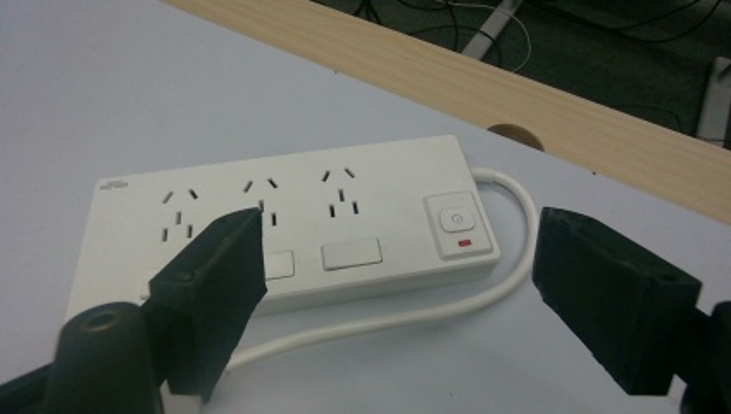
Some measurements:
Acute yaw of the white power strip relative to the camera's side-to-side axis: 10 degrees
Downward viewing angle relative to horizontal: 59 degrees
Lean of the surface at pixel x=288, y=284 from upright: 87 degrees
